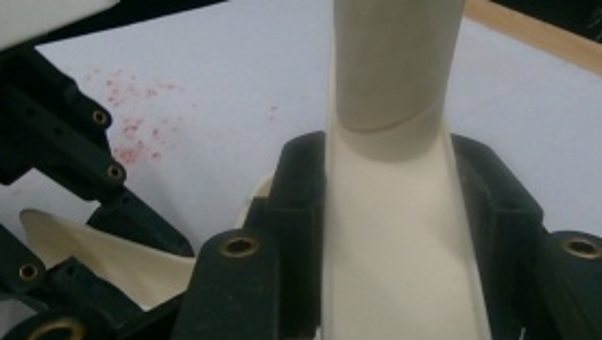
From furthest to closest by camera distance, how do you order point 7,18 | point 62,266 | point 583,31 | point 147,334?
point 583,31, point 62,266, point 7,18, point 147,334

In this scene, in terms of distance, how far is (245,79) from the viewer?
1.161 feet

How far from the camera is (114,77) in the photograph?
0.362 meters

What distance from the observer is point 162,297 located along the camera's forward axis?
19.6 cm

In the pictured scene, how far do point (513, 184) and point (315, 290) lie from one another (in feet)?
0.131

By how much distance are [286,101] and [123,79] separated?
12.5 centimetres

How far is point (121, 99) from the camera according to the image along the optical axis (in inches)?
13.34

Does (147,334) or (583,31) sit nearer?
(147,334)

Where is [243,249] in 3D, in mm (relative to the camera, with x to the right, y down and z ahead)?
(-9, 12, 75)

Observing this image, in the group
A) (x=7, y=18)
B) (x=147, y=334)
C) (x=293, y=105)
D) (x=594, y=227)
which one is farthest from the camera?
(x=293, y=105)

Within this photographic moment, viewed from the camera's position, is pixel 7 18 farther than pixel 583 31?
No

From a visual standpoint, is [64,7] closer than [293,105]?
Yes

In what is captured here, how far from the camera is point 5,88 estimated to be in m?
0.161

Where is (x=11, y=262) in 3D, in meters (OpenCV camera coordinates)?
(-0.083, 0.027, 0.145)

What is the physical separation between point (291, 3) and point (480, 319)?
0.436m

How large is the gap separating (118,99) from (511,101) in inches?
10.83

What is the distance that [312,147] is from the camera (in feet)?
0.337

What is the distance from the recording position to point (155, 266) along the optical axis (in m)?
0.191

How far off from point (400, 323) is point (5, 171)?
0.173 m

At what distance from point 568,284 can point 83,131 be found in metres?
0.172

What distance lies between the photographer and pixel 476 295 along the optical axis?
0.245ft

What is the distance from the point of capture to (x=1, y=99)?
0.523ft

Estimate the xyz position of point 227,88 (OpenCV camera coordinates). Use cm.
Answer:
(-5.2, -5.9, 34.6)
